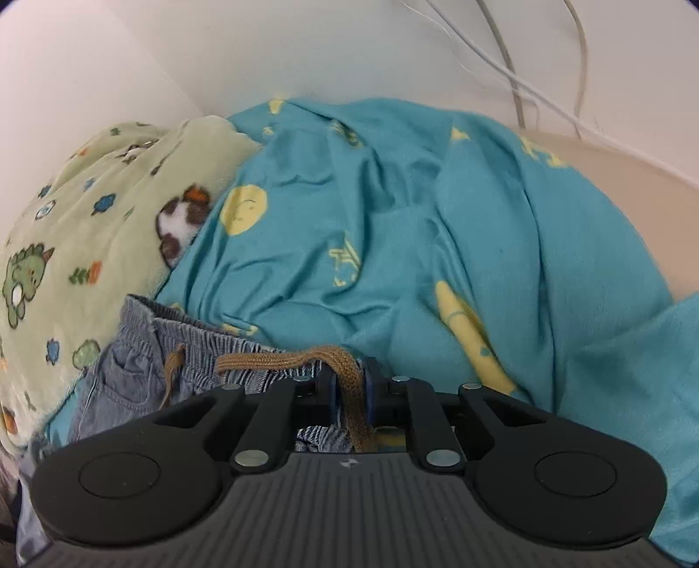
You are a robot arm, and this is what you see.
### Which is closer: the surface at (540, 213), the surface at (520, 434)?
surface at (520, 434)

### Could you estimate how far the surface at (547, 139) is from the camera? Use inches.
10.2

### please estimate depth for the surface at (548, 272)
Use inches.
5.8

